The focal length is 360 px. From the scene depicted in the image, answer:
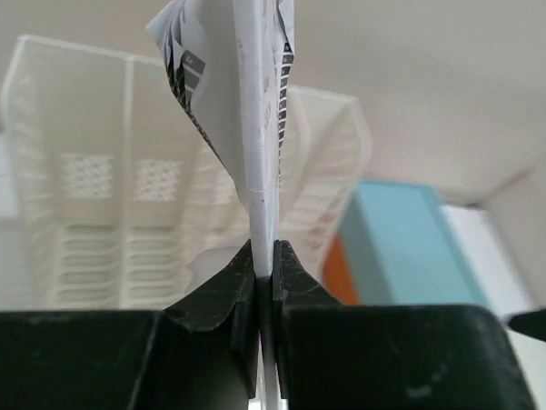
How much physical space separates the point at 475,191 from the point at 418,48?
1.539 feet

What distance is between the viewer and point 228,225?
1.860 ft

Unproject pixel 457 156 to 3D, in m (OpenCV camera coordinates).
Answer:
(0.379, -0.099, 0.719)

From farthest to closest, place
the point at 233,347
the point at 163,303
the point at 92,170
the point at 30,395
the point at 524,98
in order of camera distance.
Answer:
the point at 524,98, the point at 163,303, the point at 92,170, the point at 233,347, the point at 30,395

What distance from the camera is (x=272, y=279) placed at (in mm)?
104

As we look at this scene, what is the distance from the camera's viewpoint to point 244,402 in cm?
8.4

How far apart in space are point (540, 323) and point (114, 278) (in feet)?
1.518

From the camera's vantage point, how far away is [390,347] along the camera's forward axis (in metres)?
0.031

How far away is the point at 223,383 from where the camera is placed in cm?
6.3

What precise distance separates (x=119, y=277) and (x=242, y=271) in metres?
0.422

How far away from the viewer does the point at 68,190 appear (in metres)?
0.446

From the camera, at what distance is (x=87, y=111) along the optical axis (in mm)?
355

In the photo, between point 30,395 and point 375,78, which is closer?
point 30,395

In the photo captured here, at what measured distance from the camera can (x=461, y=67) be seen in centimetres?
53.9

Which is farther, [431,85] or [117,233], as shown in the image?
[431,85]

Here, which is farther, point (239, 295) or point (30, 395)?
point (239, 295)

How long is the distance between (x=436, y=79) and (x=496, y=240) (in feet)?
1.460

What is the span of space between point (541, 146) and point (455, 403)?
0.885 m

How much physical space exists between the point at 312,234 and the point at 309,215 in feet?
0.091

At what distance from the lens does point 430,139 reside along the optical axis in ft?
2.197

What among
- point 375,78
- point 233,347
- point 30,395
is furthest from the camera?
point 375,78

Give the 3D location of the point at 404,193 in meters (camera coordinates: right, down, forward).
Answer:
(0.202, -0.018, 0.540)

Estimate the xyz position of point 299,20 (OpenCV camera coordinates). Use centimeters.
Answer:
(3.4, -23.6, 45.4)
